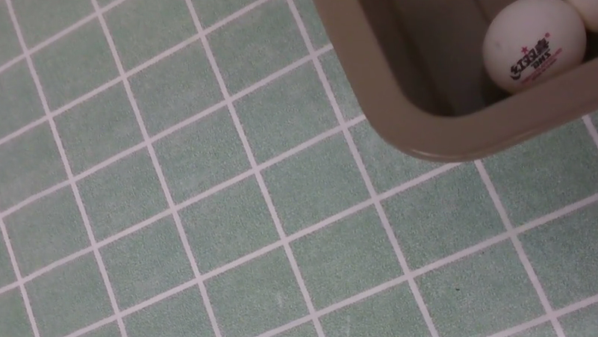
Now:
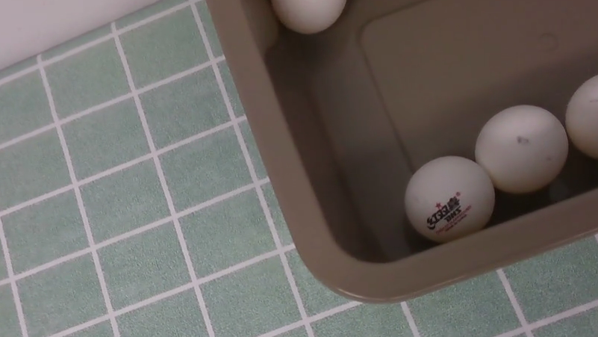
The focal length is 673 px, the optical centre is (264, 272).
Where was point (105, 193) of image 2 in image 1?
[155, 83]
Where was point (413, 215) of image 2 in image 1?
[493, 65]
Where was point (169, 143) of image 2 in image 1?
[216, 20]
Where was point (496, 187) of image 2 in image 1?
[587, 27]
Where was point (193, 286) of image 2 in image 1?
[254, 173]
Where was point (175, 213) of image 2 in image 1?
[229, 96]
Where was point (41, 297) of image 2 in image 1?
[102, 197]
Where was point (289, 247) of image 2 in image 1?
[353, 121]
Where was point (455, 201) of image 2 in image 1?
[543, 43]
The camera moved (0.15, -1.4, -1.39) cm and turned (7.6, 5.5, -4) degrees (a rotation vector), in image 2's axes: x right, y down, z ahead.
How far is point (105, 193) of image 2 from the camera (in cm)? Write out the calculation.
Same point in image 1: (155, 83)
Lens distortion: small
Corrected for the turn = (155, 83) rotated by (-7.6, -5.5, 4) degrees = (102, 164)
Shift in y = 164 − 193 = -29 px
Pixels from centre = 164 − 272 = -108 px
Depth = (focal length × move down − pixels from centre × move ahead) ÷ shift = (673 × (-1.4) − (-108) × (-1.39)) ÷ (-29) = (-942.2 − 150.12) ÷ (-29) = -1092.32 ÷ (-29) = 37.7 cm
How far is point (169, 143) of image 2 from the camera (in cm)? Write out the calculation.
Same point in image 1: (216, 20)
Lens distortion: small
Corrected for the turn = (216, 20) rotated by (-7.6, -5.5, 4) degrees = (168, 111)
Shift in y = 111 − 143 = -32 px
Pixels from centre = 111 − 272 = -161 px
Depth = (focal length × move down − pixels from centre × move ahead) ÷ shift = (673 × (-1.4) − (-161) × (-1.39)) ÷ (-32) = (-942.2 − 223.79) ÷ (-32) = -1165.99 ÷ (-32) = 36.4 cm
